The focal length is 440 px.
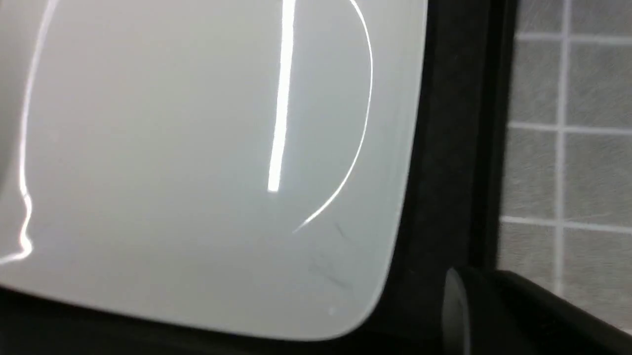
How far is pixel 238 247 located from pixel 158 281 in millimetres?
47

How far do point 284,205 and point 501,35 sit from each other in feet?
0.465

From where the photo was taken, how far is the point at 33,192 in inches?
9.96

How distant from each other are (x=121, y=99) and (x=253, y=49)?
81 millimetres

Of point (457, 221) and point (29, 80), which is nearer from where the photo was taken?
point (457, 221)

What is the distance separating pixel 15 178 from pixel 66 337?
9.4 centimetres

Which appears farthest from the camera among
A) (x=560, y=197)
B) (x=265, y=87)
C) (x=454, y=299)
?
(x=265, y=87)

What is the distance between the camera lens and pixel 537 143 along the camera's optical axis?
0.726 ft

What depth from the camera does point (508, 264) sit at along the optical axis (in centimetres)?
21.8

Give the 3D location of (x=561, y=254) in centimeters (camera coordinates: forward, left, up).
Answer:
(21.4, -11.6, -3.4)

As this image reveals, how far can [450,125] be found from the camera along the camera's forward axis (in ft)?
0.745

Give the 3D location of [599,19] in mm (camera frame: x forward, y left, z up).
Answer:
(224, -141, 82)

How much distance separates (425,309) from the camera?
0.221 meters

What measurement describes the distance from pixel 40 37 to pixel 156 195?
114 millimetres

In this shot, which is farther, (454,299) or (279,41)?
(279,41)

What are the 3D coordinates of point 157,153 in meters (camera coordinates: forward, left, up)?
(0.250, 0.089, 0.017)

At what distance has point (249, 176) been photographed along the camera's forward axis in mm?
241

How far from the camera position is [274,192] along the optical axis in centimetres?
23.8

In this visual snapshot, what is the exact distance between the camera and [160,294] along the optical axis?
23.8cm

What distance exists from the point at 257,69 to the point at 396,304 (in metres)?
0.145

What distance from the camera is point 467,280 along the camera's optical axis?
0.105m

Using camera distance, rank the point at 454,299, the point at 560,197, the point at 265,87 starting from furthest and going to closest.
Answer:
the point at 265,87 → the point at 560,197 → the point at 454,299
